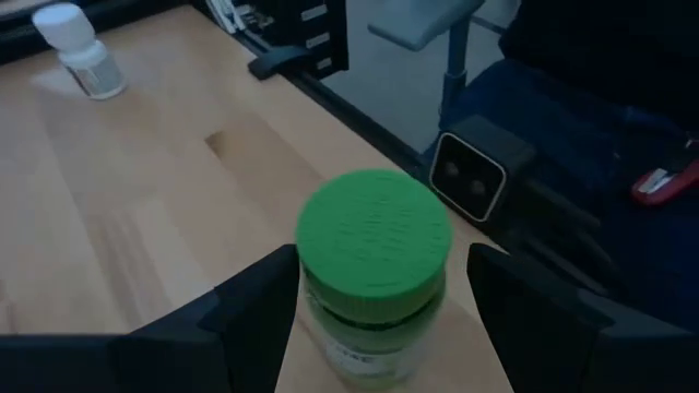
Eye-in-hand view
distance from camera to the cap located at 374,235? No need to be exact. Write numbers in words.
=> Nine centimetres
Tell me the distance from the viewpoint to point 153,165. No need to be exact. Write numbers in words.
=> Twenty-six centimetres
